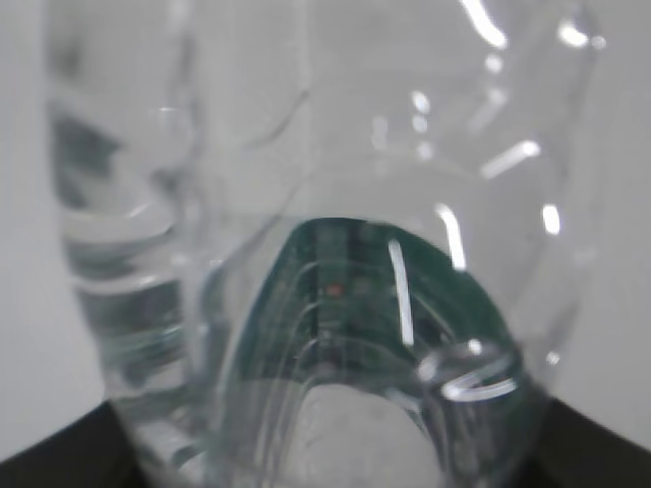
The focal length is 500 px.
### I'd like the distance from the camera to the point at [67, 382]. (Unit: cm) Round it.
37

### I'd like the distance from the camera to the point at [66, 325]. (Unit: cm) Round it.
36

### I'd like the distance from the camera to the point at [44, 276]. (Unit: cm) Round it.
33

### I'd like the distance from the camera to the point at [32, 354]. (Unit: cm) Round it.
33

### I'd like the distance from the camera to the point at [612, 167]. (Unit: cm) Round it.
29

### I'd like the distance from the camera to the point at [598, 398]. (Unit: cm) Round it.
28

